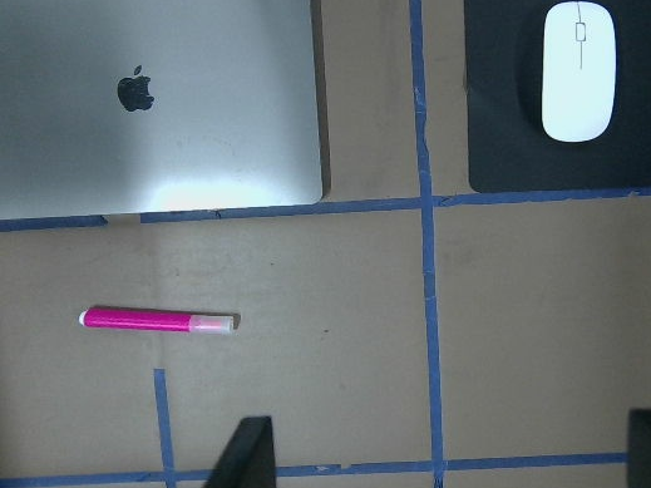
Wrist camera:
1. In the gripper frame, what is the left/right and up/down move toward the mouse? Report lengths in cm.
13 right, 14 up
2. In the gripper frame, what is the left/right and up/down move toward the notebook? Report lengths in cm.
16 left, 17 up
3. For alignment with the pen, what lateral step should the arm take? Report lengths in cm.
23 left
